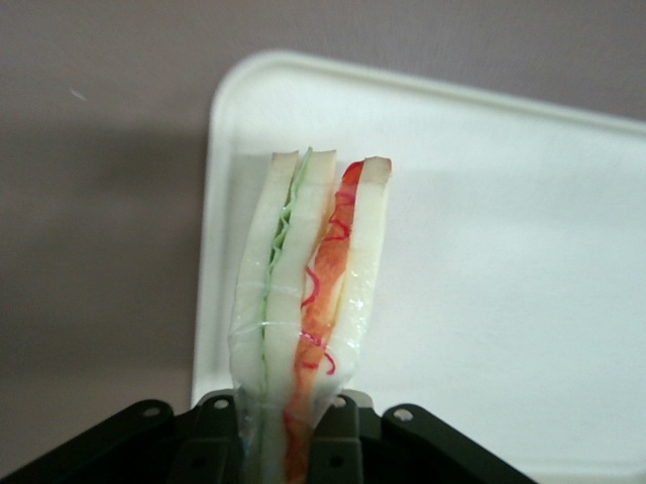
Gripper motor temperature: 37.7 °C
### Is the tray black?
No, it's white.

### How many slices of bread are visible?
There are three slices of bread.

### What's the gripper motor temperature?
37.7 °C

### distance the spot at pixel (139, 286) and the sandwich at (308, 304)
Approx. 14.9 cm

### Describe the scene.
A black gripper holds a sandwich in clear wrapping, with white bread and green and red-orange fillings. Behind it is a white tray with rounded corners, resting on a plain grey-brown surface.

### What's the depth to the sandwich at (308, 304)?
Approx. 11.2 cm

